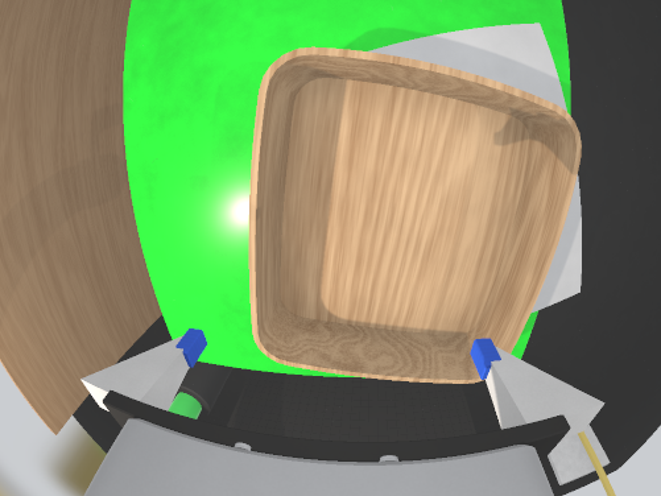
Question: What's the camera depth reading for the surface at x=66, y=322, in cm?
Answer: Around 31.5 cm

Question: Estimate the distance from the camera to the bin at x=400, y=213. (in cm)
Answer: Around 29.3 cm

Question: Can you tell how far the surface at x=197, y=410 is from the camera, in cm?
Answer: Around 43.4 cm

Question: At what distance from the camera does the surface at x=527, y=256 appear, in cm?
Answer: Around 24.1 cm

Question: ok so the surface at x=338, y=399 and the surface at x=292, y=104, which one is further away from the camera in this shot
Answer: The surface at x=338, y=399

